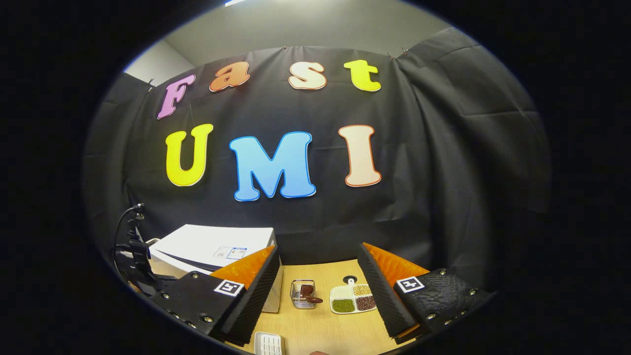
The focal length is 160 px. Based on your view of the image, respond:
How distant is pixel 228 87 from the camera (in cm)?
56.2

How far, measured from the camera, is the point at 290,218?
637 millimetres

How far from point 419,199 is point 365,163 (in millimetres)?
343

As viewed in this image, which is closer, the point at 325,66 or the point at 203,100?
the point at 203,100

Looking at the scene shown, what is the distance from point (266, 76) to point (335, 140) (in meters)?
0.52

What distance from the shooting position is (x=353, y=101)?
2.178 feet

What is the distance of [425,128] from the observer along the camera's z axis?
0.60m

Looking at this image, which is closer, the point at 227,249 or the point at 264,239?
the point at 227,249

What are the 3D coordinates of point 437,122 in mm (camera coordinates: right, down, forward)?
(569, -311, 523)

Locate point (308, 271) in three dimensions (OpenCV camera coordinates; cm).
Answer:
(-3.4, 43.5, 56.0)

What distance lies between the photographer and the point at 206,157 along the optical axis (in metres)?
0.57

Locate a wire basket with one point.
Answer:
[302, 295]

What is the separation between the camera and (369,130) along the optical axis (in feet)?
2.21

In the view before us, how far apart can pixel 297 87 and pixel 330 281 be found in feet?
3.17

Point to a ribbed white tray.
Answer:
(269,343)

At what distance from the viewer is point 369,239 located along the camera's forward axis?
677 mm

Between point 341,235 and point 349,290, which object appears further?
point 341,235

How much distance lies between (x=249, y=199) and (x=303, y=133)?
0.39 metres

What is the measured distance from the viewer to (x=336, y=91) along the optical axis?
651mm
